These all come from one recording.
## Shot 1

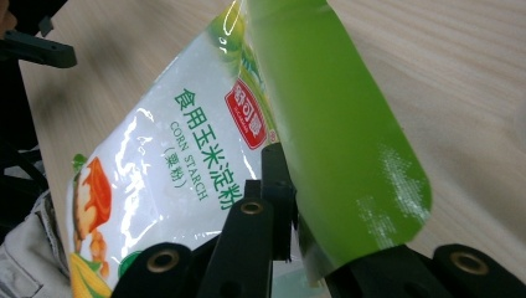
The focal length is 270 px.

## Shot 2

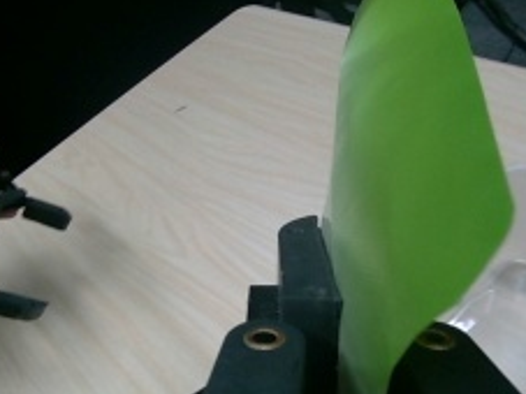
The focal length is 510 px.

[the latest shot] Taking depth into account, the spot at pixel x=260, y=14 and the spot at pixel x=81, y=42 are 70 centimetres apart.
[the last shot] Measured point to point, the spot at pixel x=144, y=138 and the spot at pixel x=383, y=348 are 58 centimetres apart.
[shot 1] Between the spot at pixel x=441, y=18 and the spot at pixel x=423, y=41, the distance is 2 centimetres.
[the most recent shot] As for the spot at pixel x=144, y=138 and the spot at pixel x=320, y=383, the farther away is the spot at pixel x=144, y=138.
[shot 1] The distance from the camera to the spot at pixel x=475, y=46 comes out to 15 centimetres.
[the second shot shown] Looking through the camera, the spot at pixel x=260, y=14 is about 73 centimetres away.
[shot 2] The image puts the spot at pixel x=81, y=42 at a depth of 126 centimetres.
